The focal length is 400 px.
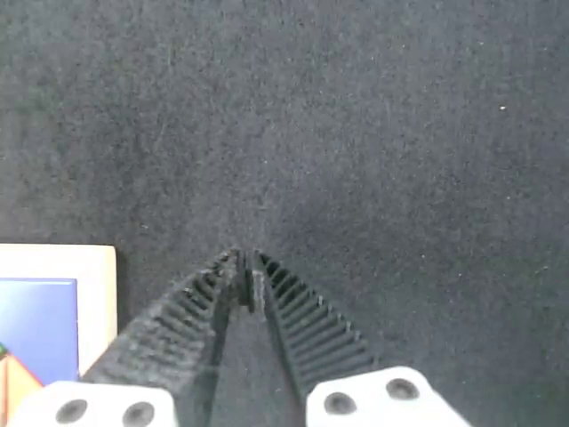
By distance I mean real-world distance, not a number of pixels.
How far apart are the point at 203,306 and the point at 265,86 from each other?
8.1 centimetres

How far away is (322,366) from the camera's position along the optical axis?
85mm

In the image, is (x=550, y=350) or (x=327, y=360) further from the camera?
(x=550, y=350)

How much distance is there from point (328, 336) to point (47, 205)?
11.5 cm

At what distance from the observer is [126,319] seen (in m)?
0.150

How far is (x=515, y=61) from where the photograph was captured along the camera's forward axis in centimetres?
14.0

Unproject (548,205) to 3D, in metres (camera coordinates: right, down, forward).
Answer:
(0.094, -0.001, 0.142)

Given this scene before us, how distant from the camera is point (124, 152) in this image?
147 millimetres

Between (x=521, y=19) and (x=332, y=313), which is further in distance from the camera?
(x=521, y=19)

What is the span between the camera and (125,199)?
0.148 meters

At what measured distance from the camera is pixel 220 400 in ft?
0.495

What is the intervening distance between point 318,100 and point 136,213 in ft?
0.254

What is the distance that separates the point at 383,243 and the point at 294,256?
0.032 metres

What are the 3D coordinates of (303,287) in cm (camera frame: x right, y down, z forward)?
(0.7, 2.2, 11.1)

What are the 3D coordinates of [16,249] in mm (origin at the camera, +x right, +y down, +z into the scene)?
(-95, 15, 146)

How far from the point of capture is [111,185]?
14.7 cm

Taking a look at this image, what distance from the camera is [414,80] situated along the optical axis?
14.2 centimetres

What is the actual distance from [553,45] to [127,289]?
17.4 centimetres

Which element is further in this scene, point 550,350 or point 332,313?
point 550,350

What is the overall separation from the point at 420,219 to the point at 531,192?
0.039 m

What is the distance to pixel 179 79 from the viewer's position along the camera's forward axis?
0.473 feet
